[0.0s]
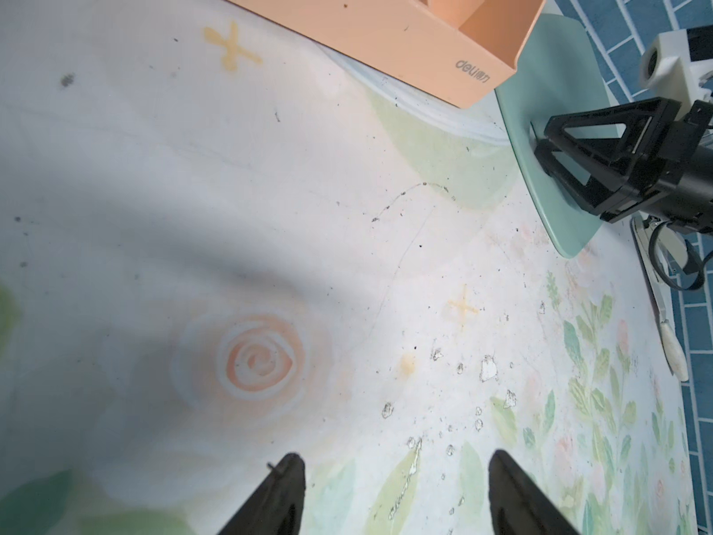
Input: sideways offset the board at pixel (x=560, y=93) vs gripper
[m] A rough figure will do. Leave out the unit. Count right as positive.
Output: 0.20
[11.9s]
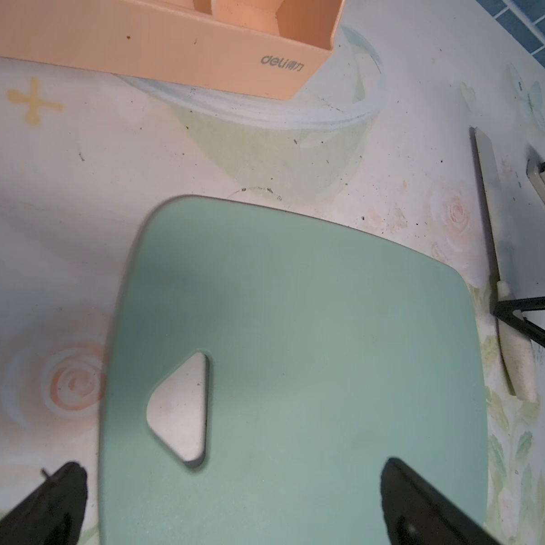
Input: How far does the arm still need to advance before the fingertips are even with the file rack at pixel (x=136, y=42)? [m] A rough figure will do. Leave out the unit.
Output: 0.12
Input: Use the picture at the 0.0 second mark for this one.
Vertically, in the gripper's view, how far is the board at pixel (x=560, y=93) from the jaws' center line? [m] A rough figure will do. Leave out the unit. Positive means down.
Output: -0.11
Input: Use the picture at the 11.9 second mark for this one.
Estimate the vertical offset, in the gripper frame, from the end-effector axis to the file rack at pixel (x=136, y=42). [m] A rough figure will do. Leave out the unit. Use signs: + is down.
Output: -0.12
